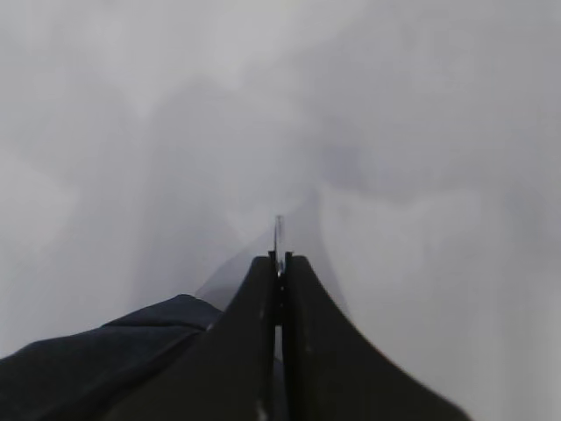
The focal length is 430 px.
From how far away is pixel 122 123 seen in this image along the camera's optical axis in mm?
268

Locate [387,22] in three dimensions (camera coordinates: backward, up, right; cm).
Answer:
(-20.2, 8.0, 4.9)

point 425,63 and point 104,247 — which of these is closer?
point 425,63

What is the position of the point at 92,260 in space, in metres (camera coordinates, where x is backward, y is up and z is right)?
(-0.260, -0.039, -0.114)

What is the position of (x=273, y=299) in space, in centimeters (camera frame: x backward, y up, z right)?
(-9.4, -2.3, -0.2)

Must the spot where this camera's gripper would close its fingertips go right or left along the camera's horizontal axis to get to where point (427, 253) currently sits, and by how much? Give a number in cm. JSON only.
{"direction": "right", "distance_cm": 6.1}

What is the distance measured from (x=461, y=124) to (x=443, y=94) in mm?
16

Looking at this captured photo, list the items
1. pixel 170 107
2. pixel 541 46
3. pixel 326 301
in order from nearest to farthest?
pixel 326 301, pixel 541 46, pixel 170 107

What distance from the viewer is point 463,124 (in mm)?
180

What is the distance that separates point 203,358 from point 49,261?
0.808 feet

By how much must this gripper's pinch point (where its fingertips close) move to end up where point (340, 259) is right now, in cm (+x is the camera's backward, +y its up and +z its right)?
(-7.3, -0.4, 2.7)

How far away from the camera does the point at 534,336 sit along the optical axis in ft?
0.518

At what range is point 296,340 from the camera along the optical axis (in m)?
0.080

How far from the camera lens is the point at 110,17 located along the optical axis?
0.950ft

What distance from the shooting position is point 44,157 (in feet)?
0.971

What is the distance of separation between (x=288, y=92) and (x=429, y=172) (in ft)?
0.267

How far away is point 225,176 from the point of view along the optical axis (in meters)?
0.228

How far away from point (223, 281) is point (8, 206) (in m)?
0.188

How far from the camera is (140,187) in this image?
25.3 centimetres

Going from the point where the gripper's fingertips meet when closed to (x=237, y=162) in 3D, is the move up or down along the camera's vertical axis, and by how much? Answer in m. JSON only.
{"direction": "up", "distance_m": 0.042}

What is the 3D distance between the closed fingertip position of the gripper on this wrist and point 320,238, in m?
0.081

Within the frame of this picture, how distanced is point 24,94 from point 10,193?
7.4cm

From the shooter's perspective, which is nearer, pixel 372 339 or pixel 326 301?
pixel 326 301

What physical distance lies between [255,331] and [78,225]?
226 millimetres

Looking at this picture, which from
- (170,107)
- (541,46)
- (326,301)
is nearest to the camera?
(326,301)

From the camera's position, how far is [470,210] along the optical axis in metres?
0.174
